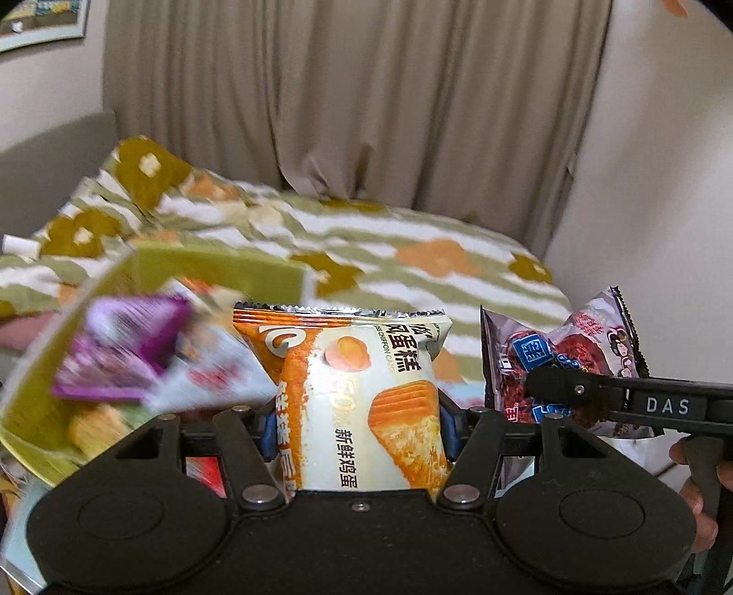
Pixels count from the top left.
Roughly how far is the yellow-green cardboard box near (216, 270) from point (474, 348) in the actual scene?
approx. 23.8 in

What's the distance to the yellow-green cardboard box near (216, 270) from the camera position?
approx. 15.2 in

Of point (446, 176) and point (398, 68), which lies nearer to the camera?
point (398, 68)

Point (474, 348) or point (291, 254), which one's closer?
point (474, 348)

So how far is point (500, 133) from point (398, 68)?
approx. 18.6 in

Estimate depth: point (350, 71).
approx. 39.7 in

Depth order question: does point (500, 133) come after point (75, 395) going away from the camera? (yes/no)
yes

how far point (446, 176) from point (75, 395)
approx. 56.1 in

